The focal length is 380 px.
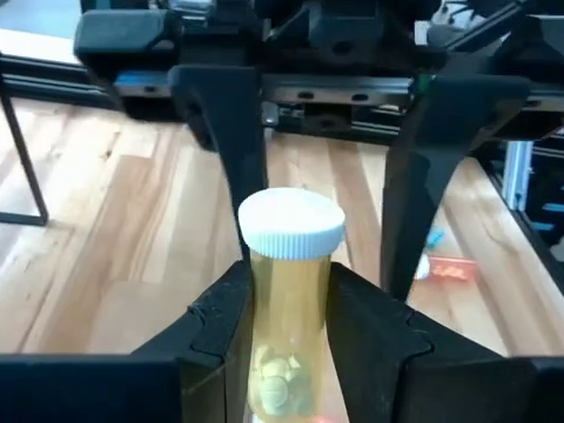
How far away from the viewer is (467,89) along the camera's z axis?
0.134m

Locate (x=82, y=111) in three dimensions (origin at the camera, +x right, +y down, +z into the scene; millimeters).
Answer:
(-257, -130, 475)

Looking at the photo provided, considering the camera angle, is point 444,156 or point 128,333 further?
point 128,333

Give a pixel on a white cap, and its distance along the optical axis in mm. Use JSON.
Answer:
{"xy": [290, 223], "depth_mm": 86}

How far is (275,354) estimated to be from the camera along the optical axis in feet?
0.324

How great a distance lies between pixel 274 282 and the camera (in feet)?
0.292

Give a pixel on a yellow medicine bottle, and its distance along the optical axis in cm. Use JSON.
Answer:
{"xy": [290, 293], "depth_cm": 9.0}

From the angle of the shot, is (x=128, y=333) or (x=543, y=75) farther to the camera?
(x=128, y=333)

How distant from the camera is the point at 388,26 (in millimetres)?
135

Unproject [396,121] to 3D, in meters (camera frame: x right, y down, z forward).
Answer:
(0.164, -0.130, 0.560)

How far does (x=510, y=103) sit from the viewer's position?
13.8 centimetres

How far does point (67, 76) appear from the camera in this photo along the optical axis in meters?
0.492

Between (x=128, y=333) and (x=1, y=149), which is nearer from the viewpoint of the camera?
(x=128, y=333)

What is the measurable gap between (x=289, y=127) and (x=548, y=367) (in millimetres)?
498

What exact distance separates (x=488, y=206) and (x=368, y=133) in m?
0.178

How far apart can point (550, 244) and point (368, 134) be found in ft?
1.352

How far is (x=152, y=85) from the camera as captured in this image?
0.149m

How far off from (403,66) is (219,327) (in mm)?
120

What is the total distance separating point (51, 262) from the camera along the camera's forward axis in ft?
1.037
